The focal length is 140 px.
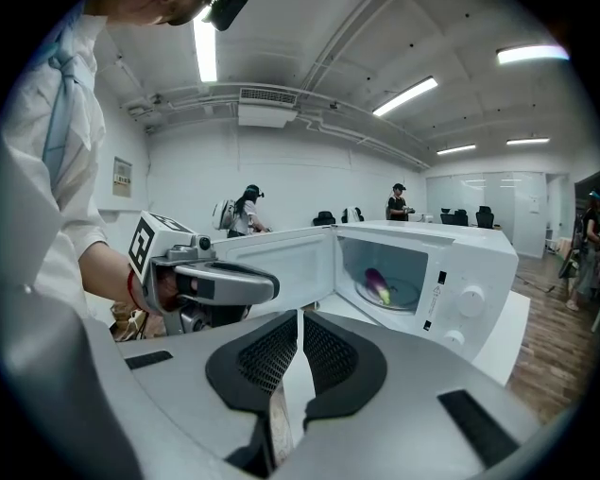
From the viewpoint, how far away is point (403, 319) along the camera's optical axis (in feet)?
0.86

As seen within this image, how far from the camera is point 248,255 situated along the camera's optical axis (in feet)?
1.08

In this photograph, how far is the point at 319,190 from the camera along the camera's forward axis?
3.01 meters

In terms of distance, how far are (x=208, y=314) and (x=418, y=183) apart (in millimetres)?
6509

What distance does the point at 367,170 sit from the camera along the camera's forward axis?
3377 mm

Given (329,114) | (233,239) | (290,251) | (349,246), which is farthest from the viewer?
(329,114)

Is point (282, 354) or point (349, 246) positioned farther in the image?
point (349, 246)

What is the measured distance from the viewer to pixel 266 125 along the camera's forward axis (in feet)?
7.33

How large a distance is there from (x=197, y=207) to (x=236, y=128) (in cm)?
166.2

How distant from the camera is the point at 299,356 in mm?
264

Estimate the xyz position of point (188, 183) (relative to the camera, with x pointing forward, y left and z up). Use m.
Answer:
(2.023, 1.940, 0.985)

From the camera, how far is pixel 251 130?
2.30 meters

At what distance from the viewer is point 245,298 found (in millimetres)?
124

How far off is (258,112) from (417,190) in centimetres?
555.5

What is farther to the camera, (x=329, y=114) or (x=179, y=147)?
(x=329, y=114)

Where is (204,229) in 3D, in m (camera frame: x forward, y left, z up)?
(2.241, 1.681, 0.194)

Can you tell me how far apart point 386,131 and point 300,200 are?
10.327 feet

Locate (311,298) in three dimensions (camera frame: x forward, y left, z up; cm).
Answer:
(44.6, -3.7, -19.0)

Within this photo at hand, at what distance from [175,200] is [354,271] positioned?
290.2 cm

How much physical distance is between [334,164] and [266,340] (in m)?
3.60

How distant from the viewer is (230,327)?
6.8 cm

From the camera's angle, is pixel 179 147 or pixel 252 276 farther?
pixel 179 147

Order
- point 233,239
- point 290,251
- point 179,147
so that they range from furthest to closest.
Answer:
point 179,147 → point 290,251 → point 233,239
